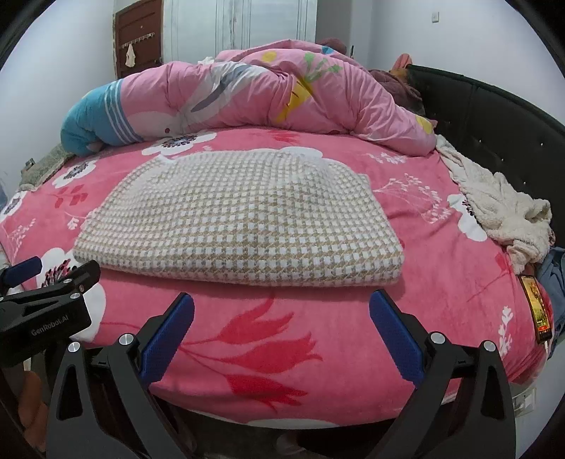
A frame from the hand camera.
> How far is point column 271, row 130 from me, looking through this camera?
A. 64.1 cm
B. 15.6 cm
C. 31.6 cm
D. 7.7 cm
A
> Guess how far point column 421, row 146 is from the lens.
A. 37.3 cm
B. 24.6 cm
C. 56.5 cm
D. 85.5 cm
C
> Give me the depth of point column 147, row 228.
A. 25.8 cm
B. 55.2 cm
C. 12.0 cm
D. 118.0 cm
A
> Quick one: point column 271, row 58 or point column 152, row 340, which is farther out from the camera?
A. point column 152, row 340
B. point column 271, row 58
B
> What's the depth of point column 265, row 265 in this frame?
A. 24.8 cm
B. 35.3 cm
A
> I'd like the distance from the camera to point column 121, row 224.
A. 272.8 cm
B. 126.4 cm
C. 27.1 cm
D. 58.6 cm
C
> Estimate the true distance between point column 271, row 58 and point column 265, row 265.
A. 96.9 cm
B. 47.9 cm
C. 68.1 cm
C
